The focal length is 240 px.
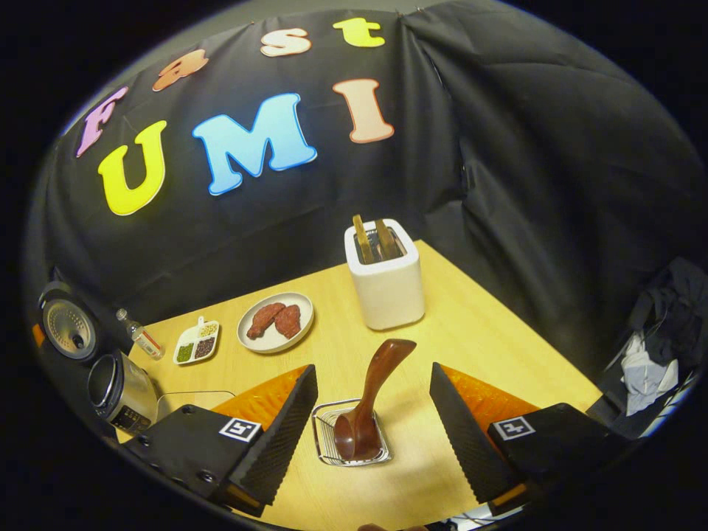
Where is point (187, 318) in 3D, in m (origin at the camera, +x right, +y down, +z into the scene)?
(-0.587, 0.204, 0.655)

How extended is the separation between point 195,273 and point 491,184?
111.0cm

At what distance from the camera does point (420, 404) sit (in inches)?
11.04

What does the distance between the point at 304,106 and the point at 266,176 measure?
291 mm

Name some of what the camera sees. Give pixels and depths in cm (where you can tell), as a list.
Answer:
- toaster [384,274]: 36.7 cm
- wire holder [327,439]
- bean dish [196,342]: 50.8 cm
- open cooker [113,391]
- small bottle [143,338]
- wooden spoon [368,402]: 19.9 cm

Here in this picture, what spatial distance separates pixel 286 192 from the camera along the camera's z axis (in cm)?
69.2

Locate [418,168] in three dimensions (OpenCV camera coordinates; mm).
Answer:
(229, -405, 778)

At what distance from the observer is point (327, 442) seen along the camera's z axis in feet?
0.691

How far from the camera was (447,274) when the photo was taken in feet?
1.750

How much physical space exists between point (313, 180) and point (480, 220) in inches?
24.16

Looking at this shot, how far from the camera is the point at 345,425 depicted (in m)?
0.212

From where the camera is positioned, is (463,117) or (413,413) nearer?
(413,413)

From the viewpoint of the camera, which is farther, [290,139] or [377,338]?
[290,139]

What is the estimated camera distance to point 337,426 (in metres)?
0.220

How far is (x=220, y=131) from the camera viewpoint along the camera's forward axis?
52.5cm

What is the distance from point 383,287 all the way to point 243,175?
0.581 metres

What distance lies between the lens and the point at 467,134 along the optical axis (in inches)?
27.25

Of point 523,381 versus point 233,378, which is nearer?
point 523,381
